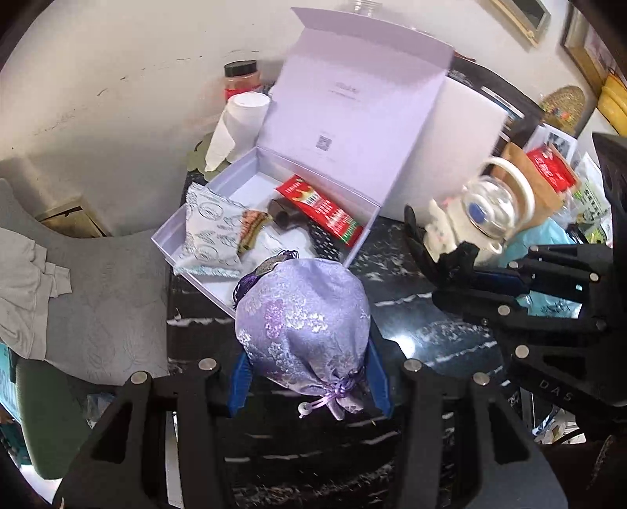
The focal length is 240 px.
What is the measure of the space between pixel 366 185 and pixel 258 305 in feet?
1.013

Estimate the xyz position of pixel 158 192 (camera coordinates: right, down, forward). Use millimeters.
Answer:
(-516, -215, 669)

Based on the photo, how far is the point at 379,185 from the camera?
0.346 metres

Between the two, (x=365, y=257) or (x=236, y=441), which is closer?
(x=236, y=441)

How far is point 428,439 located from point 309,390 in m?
0.061

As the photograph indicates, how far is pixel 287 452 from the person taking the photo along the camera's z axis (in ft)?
0.816

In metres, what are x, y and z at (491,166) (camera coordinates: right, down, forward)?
(0.270, -0.135, 0.266)

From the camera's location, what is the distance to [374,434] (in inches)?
10.19

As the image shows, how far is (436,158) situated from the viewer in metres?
0.318

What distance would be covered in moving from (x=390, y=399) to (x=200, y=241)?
0.947 feet

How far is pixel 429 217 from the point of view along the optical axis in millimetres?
384

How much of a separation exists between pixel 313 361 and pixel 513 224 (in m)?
0.329

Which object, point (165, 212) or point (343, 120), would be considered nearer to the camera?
point (343, 120)

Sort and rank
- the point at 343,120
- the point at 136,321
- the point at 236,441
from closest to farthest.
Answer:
the point at 236,441
the point at 343,120
the point at 136,321

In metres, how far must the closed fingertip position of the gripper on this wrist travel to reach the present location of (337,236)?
0.252

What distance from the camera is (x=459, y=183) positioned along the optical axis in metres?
0.326

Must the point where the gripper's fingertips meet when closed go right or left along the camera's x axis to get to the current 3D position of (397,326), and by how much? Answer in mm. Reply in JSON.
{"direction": "right", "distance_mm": 131}

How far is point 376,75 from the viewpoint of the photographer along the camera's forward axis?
10.63 inches

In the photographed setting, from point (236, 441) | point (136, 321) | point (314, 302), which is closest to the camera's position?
point (314, 302)

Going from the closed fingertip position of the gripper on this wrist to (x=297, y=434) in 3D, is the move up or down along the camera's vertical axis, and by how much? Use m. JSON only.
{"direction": "down", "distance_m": 0.211}

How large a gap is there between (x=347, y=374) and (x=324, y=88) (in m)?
0.381

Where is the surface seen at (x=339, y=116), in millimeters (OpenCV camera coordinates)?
(43, -214, 322)

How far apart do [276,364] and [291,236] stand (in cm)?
31.7

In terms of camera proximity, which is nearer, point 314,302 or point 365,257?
point 314,302

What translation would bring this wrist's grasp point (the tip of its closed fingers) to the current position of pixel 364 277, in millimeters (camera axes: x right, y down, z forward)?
(84, 0, 249)

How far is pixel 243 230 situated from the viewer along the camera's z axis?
13.23 inches

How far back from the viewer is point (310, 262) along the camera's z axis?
11.1 centimetres
